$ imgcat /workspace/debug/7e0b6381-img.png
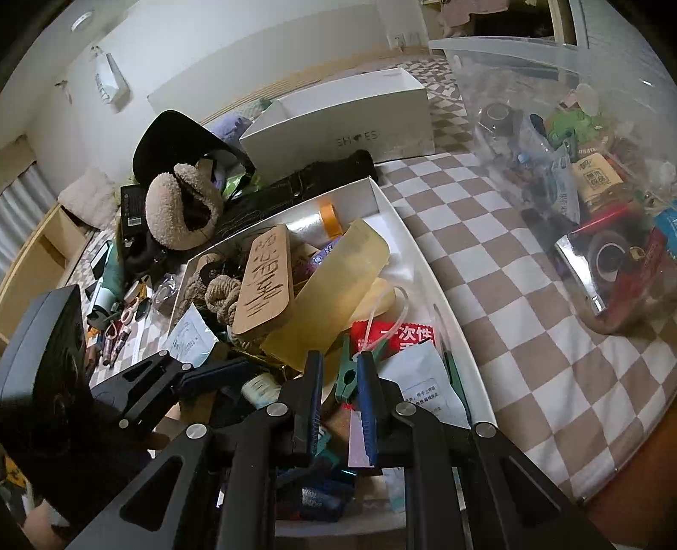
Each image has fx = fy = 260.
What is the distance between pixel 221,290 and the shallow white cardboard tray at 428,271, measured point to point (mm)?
160 mm
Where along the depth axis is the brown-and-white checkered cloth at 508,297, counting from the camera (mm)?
192 mm
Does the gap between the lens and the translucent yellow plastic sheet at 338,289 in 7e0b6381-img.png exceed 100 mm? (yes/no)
Yes
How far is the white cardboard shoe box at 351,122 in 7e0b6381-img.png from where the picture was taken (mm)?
348 mm
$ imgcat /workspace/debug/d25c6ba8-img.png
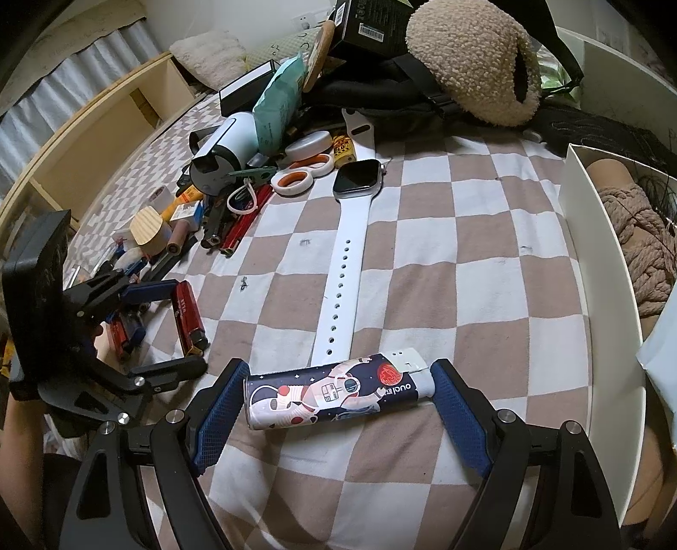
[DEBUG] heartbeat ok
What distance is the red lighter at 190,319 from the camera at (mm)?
170 mm
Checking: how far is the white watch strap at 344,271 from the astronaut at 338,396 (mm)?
77 mm
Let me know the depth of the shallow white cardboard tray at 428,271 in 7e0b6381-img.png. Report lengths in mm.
181 mm
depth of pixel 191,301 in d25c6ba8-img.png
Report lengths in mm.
185 mm
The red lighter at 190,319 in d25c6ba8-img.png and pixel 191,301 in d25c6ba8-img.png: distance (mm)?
20 mm
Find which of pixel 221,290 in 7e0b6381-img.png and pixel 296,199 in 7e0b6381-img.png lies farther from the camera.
Pixel 296,199 in 7e0b6381-img.png
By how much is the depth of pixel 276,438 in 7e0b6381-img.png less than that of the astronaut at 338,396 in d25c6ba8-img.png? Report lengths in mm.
30 mm
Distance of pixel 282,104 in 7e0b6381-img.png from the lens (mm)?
532 mm
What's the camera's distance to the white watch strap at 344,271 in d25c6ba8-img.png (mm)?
156 mm
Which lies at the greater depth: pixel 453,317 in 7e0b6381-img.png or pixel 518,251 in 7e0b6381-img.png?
Pixel 518,251 in 7e0b6381-img.png
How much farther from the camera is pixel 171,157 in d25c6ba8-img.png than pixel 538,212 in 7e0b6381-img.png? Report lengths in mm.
269 mm
